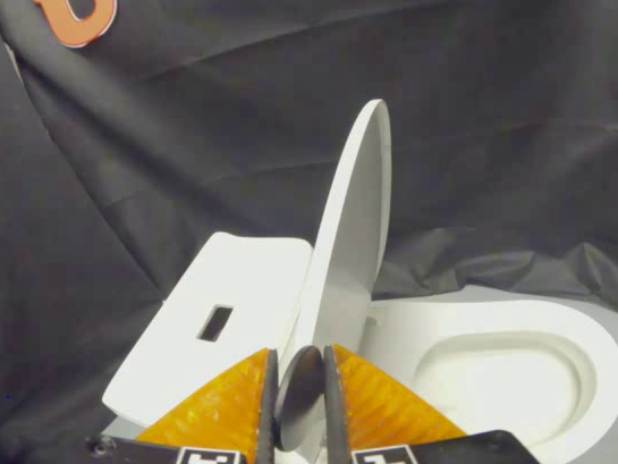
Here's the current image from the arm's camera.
<question>Need to know the nearer one: the black cloth wall located at x=270, y=87 or the cistern located at x=214, y=320.</question>
<answer>The cistern.</answer>
<question>how far away is the spot at pixel x=552, y=40 from the camera in this shot</question>
<answer>59.2 cm.</answer>
<question>Pick the nearer of the spot at pixel x=298, y=86 and the spot at pixel x=226, y=177.</question>
<answer>The spot at pixel x=298, y=86.</answer>
<question>Are the camera and the spot at pixel x=66, y=152 separated by more than 200 cm?</question>
<answer>Nope.</answer>
<question>Along the viewing direction, how far away is the spot at pixel x=44, y=0?</question>
<answer>69.9 cm.</answer>
<question>depth check: the spot at pixel x=204, y=225 vs the spot at pixel x=559, y=143, which is farther</question>
<answer>The spot at pixel x=204, y=225.</answer>
